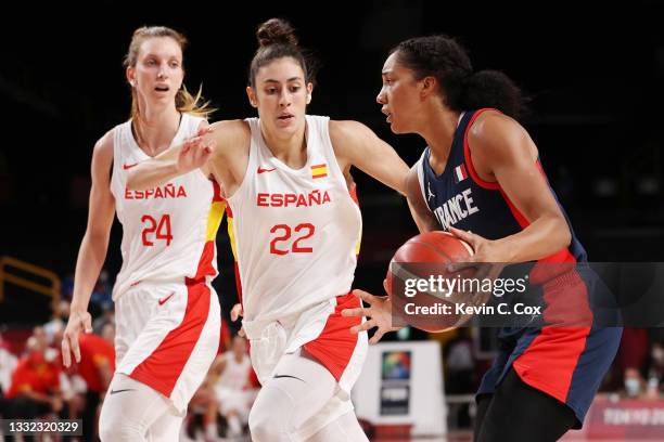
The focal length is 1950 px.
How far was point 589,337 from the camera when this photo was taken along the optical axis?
6.37 meters

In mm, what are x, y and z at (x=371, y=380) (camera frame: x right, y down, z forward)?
(415, 1675, 20375)

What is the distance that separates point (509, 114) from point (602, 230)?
22698 mm

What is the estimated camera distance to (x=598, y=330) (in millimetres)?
6414

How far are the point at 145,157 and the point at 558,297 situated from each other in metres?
3.41

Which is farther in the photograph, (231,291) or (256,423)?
(231,291)

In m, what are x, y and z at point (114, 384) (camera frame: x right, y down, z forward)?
(-0.92, 0.69, 8.26)

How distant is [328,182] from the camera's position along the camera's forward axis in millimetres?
8094

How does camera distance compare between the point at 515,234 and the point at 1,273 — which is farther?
the point at 1,273

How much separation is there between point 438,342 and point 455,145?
14.9 meters

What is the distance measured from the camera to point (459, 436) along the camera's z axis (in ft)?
68.4

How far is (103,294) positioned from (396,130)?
1717 centimetres

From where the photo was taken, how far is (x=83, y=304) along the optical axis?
30.2 ft

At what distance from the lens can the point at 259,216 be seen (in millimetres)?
7941

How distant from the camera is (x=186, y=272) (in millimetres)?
9055

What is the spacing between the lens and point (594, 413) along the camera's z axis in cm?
2120

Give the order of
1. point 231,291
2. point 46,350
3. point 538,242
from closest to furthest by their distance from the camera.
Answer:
point 538,242 → point 46,350 → point 231,291

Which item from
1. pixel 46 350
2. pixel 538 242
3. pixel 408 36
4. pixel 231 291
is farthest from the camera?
pixel 408 36

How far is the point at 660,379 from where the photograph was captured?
22.8 metres

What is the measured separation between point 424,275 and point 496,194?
480 millimetres

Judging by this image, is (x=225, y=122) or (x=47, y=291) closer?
(x=225, y=122)

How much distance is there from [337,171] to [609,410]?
13.6m

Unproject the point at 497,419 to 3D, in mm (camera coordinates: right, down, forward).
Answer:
(518, 624, 6098)
